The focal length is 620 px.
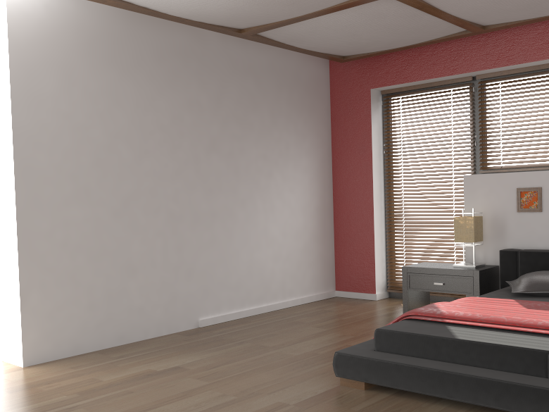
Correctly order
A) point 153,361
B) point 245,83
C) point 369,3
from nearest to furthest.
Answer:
point 153,361 < point 369,3 < point 245,83

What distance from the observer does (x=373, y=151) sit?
245 inches

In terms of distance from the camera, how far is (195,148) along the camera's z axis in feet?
16.9

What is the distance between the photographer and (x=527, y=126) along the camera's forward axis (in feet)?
17.8

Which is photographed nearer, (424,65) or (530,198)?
(530,198)

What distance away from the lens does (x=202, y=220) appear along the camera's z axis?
204 inches

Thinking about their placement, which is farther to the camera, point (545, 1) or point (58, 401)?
point (545, 1)

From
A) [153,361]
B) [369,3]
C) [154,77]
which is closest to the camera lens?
[153,361]

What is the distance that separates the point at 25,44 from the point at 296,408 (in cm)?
287

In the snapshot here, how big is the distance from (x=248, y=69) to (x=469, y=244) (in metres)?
2.46

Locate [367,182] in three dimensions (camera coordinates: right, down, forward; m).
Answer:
(0.93, -0.24, 6.25)

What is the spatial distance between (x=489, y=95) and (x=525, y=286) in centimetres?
207

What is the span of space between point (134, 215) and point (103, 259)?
41 centimetres

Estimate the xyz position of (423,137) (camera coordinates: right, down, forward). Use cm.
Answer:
(145, -66, 609)

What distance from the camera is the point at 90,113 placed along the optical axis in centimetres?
444

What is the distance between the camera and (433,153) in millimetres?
5941

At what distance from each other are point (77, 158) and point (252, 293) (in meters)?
2.05

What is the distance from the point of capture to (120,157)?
461 cm

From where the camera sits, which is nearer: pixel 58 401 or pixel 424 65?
pixel 58 401

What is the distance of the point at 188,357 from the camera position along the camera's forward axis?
415 centimetres

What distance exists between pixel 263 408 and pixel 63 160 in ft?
7.38

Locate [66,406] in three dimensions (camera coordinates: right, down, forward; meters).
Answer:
(-1.07, 1.03, 3.20)

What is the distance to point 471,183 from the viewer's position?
17.8ft
